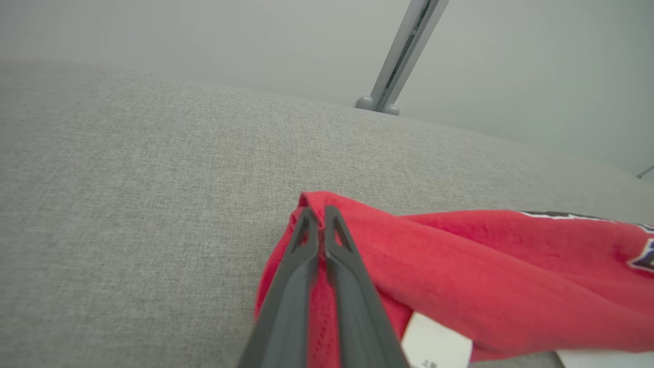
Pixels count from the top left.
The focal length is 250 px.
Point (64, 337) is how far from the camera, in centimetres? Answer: ~9.0 cm
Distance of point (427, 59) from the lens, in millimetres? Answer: ~530 mm
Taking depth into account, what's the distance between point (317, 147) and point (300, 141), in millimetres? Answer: ~16 mm
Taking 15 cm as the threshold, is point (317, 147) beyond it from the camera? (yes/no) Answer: Yes
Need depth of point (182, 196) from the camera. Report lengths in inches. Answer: ~5.7 in
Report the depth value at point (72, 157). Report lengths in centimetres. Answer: ~14.4 cm
